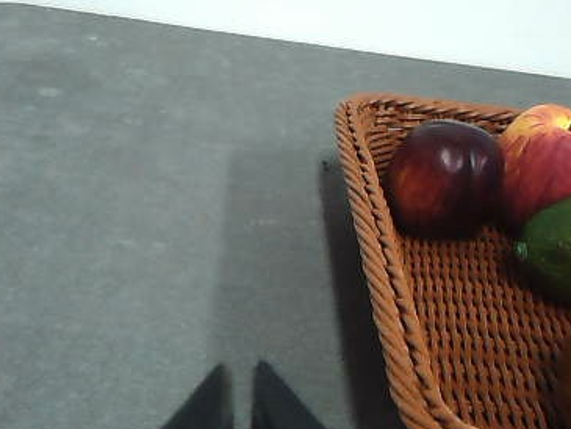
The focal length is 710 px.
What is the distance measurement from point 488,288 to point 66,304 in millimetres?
210

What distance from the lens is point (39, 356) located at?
292 mm

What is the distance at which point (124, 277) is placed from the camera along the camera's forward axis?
34.5 centimetres

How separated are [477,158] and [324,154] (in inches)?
5.68

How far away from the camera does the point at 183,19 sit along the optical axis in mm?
714

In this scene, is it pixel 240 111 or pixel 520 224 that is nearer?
pixel 520 224

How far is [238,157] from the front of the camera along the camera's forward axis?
18.93 inches

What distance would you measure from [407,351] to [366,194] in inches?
4.40

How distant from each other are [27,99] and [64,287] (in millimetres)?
228

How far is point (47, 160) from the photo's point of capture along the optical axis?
17.15 inches

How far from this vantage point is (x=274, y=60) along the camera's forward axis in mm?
669

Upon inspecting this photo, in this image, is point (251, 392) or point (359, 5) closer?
point (251, 392)

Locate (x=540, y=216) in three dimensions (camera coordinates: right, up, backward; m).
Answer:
(0.127, -0.001, -0.363)

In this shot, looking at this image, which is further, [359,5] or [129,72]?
[359,5]

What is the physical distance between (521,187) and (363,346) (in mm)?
135

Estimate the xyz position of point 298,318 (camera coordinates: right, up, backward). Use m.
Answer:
(0.006, -0.050, -0.340)

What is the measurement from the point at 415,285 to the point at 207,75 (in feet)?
1.040

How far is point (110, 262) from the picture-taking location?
35.5 cm

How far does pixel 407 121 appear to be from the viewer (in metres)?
0.443

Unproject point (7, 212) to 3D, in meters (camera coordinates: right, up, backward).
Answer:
(-0.152, 0.001, -0.380)

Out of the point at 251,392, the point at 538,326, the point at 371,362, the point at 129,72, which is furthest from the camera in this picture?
the point at 129,72

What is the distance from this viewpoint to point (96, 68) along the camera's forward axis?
58.5 cm

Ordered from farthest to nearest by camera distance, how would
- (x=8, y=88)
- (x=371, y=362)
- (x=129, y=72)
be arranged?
(x=129, y=72)
(x=8, y=88)
(x=371, y=362)
